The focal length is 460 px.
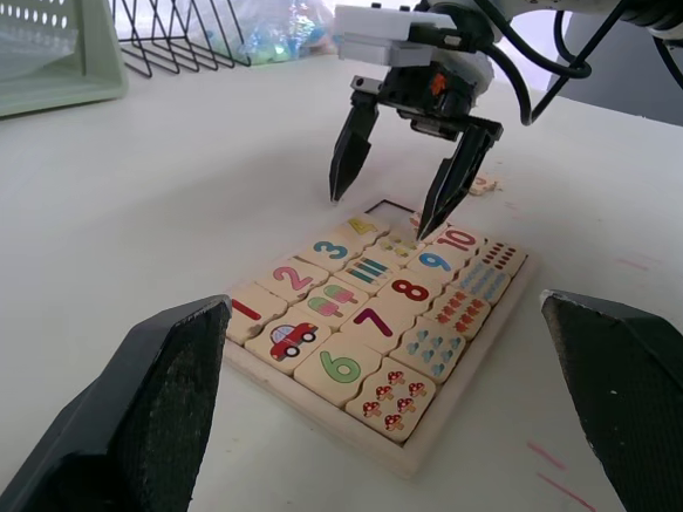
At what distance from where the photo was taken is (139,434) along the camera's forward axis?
61 millimetres

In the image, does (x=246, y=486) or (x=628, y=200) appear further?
(x=628, y=200)

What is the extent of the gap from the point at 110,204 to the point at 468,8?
258 mm

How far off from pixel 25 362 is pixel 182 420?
159 millimetres

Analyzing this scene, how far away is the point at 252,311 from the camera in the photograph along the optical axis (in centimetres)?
22.8

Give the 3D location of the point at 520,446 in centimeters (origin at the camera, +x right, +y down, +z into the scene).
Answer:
(7.3, 7.8, 18.6)

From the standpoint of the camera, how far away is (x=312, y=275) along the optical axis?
257 millimetres

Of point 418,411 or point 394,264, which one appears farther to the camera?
point 394,264

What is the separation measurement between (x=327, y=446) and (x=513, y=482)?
7.2 cm

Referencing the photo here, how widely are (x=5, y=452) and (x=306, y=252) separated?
6.59 inches

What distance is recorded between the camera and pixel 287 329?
221 mm

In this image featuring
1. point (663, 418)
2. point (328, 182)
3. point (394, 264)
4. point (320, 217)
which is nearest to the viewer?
point (663, 418)

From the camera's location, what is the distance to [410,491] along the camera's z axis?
0.165 meters

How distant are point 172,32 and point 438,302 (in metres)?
0.714

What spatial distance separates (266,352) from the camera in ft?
0.679

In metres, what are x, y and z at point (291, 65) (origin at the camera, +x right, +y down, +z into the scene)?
(-0.076, -0.288, 0.699)

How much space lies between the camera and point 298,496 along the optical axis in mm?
158

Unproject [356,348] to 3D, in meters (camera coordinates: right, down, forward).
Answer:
(0.007, 0.043, 0.215)

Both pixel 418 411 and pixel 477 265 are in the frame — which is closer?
pixel 418 411

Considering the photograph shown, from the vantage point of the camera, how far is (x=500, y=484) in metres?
0.171

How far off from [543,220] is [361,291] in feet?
0.627

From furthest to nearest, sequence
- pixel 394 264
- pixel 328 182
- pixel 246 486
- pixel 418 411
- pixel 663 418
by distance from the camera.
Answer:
pixel 328 182 > pixel 394 264 > pixel 418 411 > pixel 246 486 > pixel 663 418

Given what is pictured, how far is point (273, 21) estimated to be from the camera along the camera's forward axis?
2.266 ft
